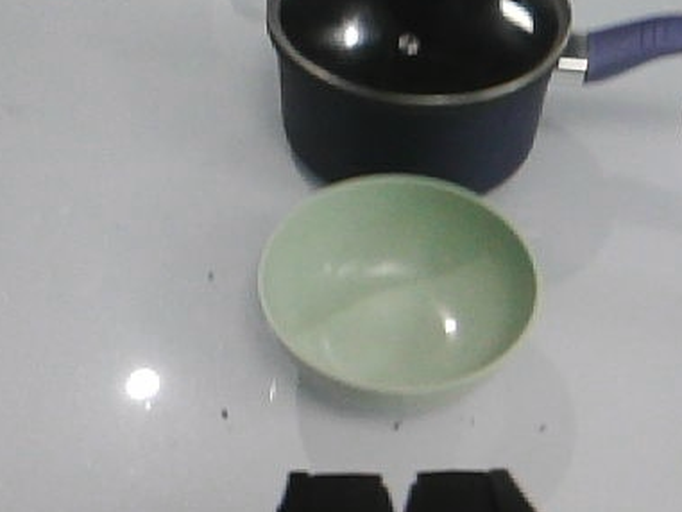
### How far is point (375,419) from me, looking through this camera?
approx. 43.3 cm

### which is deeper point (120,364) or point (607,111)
point (607,111)

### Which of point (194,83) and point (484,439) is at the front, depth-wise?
point (484,439)

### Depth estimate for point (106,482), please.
approx. 41.0 cm

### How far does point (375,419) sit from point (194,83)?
approx. 27.9 cm

